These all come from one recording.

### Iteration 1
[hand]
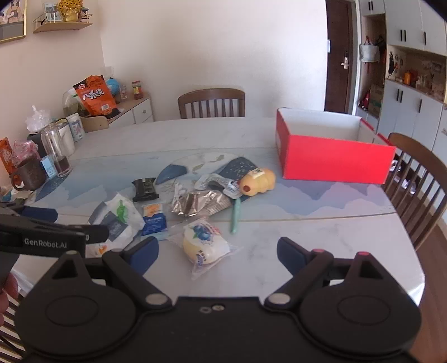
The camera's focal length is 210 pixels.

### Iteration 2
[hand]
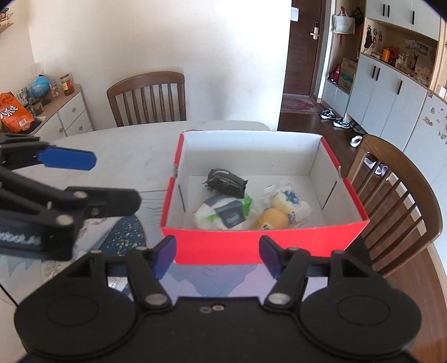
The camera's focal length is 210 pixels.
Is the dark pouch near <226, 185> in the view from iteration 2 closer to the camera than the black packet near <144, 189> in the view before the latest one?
yes

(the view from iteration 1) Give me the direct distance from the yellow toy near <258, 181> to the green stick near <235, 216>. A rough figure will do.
81mm

